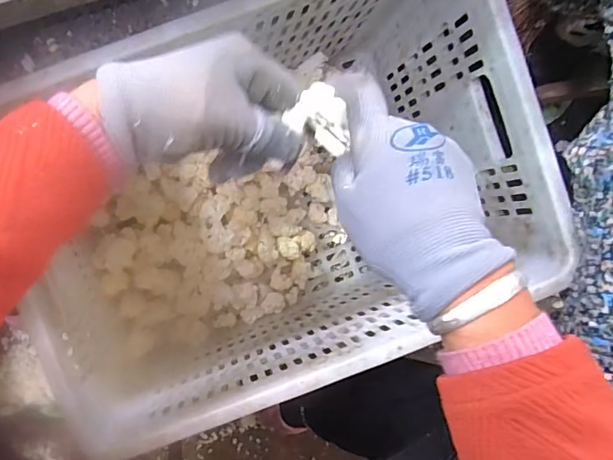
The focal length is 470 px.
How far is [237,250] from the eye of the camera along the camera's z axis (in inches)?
25.54

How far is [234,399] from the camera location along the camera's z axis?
43.1 cm

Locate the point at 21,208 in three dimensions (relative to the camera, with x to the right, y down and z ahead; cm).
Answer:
(-13.9, -1.0, 20.8)

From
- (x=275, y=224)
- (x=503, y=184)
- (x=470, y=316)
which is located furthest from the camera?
(x=275, y=224)

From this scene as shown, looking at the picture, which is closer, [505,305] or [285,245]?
[505,305]

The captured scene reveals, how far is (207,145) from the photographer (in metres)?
0.26

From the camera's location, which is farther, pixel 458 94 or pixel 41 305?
pixel 458 94

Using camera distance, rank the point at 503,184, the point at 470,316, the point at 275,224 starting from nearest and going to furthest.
1. the point at 470,316
2. the point at 503,184
3. the point at 275,224

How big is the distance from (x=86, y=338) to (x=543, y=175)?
1.622 ft

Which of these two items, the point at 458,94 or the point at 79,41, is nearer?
the point at 79,41

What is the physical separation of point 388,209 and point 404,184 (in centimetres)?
1.5

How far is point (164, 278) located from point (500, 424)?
490 millimetres

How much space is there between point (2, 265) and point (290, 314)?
0.47m

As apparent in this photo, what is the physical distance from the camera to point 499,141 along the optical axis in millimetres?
535

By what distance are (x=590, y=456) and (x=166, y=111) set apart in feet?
0.84

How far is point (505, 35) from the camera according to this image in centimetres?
48.1

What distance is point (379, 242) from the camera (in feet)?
0.89

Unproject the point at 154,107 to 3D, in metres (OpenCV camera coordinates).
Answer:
(-0.081, -0.065, 0.240)

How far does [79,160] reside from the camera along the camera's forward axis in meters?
0.23

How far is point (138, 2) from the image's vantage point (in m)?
0.44

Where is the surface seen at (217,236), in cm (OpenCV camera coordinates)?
(-12.6, 0.9, 63.4)

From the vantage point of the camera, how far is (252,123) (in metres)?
0.27

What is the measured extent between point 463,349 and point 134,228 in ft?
1.65
